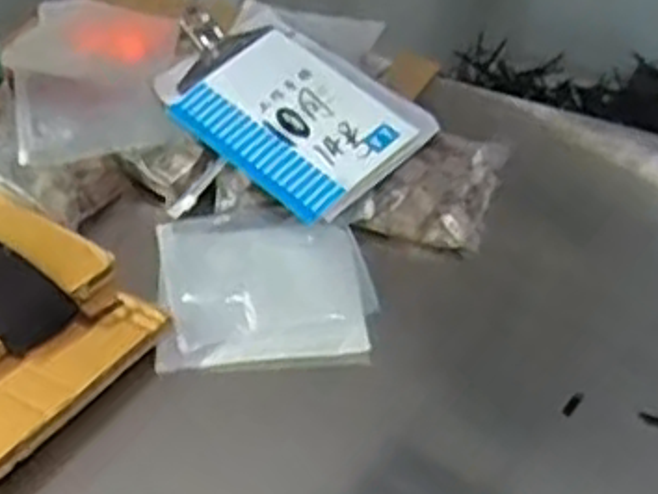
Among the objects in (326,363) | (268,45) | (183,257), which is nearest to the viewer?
(326,363)

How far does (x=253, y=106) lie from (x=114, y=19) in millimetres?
262

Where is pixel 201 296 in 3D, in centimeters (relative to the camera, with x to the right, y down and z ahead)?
(-9.5, 3.7, 79.2)

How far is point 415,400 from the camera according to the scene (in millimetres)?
748

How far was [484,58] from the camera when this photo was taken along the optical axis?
2.484m

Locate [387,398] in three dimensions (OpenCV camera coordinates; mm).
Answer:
(42, 109, 743)

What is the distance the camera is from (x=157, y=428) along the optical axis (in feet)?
2.338

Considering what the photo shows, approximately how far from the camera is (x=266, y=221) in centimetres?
84.6

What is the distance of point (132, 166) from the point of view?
35.41 inches

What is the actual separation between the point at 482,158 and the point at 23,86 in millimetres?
406

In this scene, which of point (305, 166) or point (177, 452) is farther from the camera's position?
point (305, 166)

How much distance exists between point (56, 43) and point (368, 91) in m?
0.342

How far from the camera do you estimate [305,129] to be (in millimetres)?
879

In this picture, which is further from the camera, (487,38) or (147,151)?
(487,38)

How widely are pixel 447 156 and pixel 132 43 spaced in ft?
1.146

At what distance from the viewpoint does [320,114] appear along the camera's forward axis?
88.7cm

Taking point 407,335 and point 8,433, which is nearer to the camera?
point 8,433

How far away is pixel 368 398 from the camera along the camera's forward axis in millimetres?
743

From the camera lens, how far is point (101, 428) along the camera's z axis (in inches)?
27.59

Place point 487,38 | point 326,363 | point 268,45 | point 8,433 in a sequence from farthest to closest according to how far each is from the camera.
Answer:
point 487,38, point 268,45, point 326,363, point 8,433

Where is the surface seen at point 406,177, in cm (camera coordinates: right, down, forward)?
(6.4, -5.7, 86.7)

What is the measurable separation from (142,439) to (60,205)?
0.244 m
